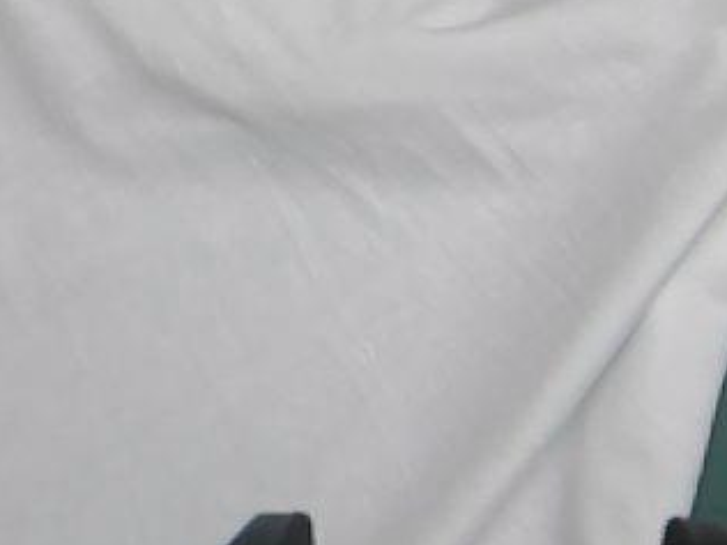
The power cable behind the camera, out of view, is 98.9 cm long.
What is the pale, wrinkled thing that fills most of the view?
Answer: A piece of white fabric
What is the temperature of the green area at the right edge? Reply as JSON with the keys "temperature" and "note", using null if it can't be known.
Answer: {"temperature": null, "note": "The photo can't show how warm or cold the green area is."}
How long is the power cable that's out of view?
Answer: 98.9 cm
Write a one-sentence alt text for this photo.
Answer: Creased white fabric fills the view, with two dark gripper tips at the bottom edge.
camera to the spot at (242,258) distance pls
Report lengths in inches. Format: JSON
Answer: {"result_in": 17}
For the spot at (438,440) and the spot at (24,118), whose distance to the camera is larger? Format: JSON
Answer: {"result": "spot at (24,118)"}
